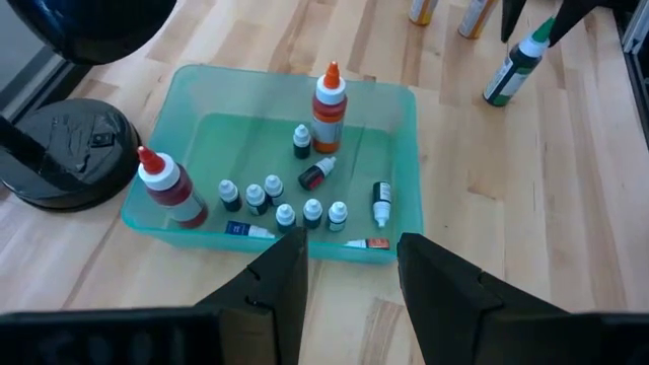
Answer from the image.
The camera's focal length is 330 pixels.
Along the approach direction, how far must the gripper still advance to reach the black stand at (68, 155)? In cm, please. Digits only.
22.6
Looking down the gripper's axis, how far ahead of the tips is the teal tray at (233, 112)? In cm, please. Digits only.
31.1
Relative to the gripper's current aim, how far over and up or down is the teal tray? In cm, please. Digits only. Positive means left and down.
[12.6, -0.4]
Would the gripper have to move left or right to meet the red-capped at (152, 161)?
left
Moving forward 6.1 centimetres along where it's aimed, does the hand stay short of the red-capped at (152, 161)?
Yes.
